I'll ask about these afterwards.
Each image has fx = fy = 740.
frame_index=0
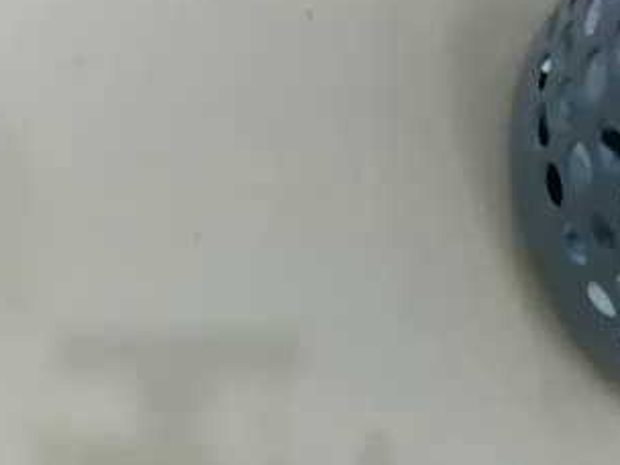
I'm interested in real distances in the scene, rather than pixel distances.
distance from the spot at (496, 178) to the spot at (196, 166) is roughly 11.7 centimeters
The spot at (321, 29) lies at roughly 28.7 centimeters from the camera.
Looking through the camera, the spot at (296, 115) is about 27.7 centimeters away.
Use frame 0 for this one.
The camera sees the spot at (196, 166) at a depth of 26.5 centimeters.
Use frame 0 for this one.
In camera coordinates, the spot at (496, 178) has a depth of 28.9 centimeters.
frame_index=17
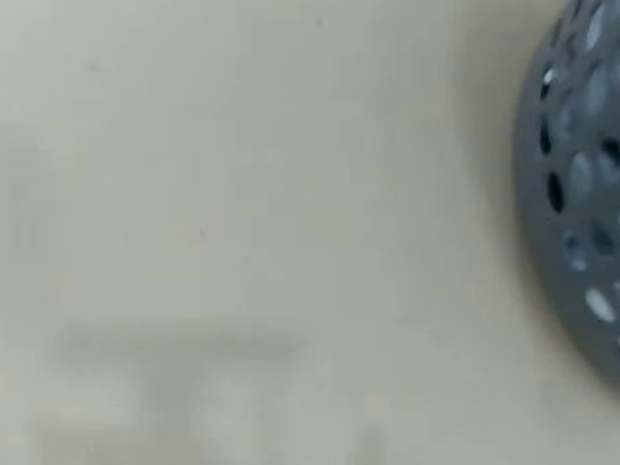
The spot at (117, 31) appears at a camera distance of 27.6 centimeters.
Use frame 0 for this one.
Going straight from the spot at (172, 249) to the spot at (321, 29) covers 10.6 centimeters.
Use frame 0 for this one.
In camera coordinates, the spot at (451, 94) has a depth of 29.3 centimeters.
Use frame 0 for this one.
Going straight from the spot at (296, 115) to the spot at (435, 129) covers 5.5 centimeters.
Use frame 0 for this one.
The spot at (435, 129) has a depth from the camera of 28.8 centimeters.
